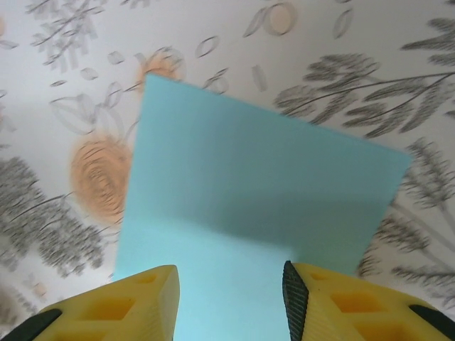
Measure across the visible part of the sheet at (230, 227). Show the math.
True span ≈ 9.5 cm
Opposite edges: (127, 195), (356, 267)
Apparent span = √((356 - 127)² + (267 - 195)²) = 240 px
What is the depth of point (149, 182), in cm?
11.7
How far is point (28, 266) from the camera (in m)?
0.160
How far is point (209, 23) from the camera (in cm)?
9.4
